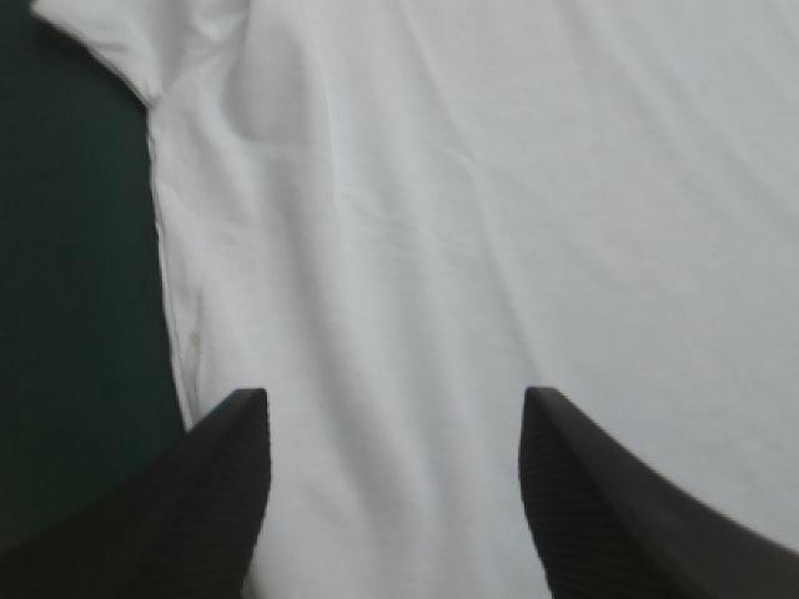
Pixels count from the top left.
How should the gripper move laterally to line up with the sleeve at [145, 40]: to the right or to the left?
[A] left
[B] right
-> [A] left
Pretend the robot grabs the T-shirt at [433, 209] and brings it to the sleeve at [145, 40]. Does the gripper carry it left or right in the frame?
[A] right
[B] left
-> [B] left
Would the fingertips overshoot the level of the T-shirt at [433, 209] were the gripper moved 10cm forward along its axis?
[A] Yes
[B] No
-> [B] No
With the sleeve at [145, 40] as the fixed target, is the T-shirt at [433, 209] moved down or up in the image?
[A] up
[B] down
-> [A] up
